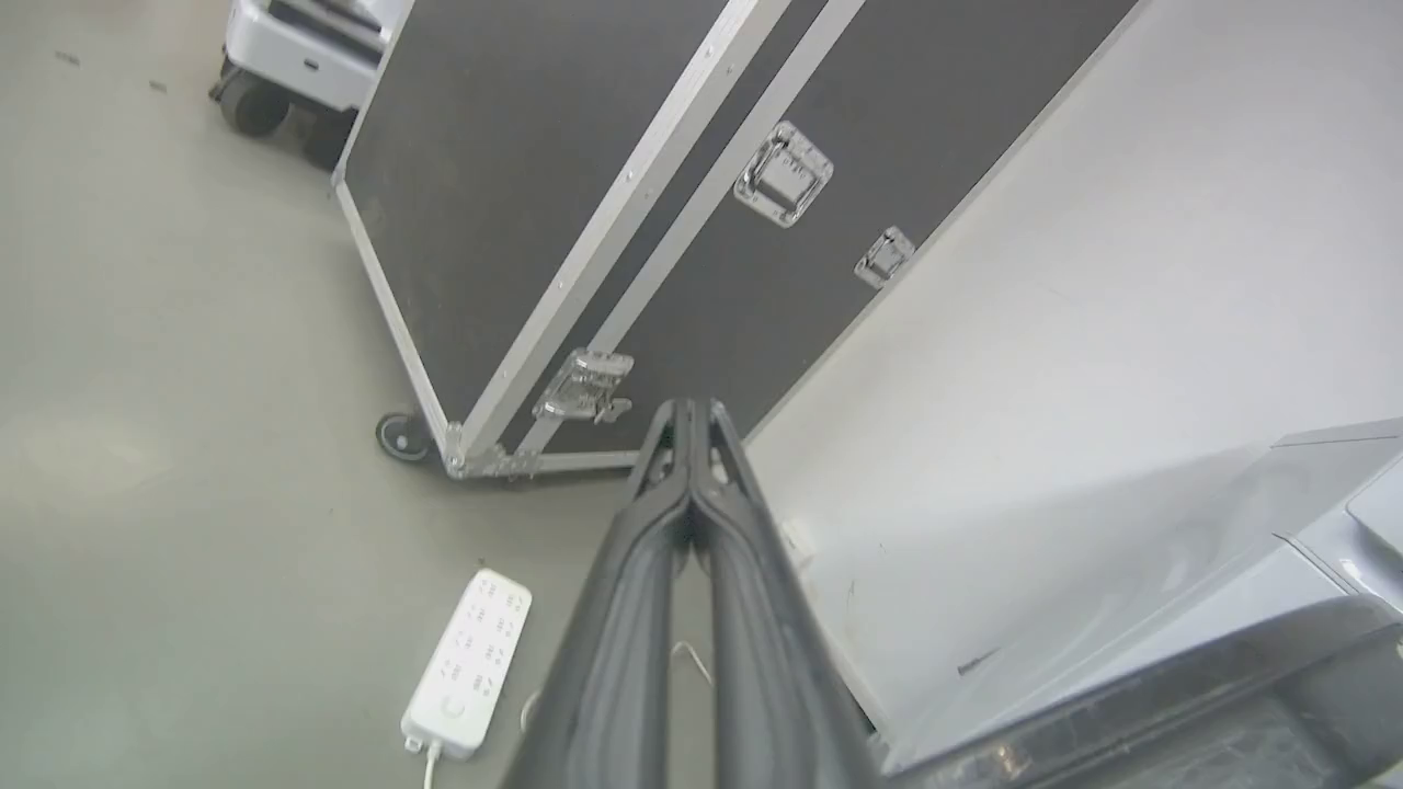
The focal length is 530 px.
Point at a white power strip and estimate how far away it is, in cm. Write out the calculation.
Pixel: (465, 662)
Opposite edges: (430, 752), (514, 583)
Size in the image = √((514 - 430)² + (752 - 583)²) = 189 px
Physical size ≈ 25.6 cm
Depth = focal length × physical size / size in the image = 530 × 25.6 / 189 = 71.8 cm
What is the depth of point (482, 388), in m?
0.781
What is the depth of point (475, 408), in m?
0.782
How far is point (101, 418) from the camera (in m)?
0.641
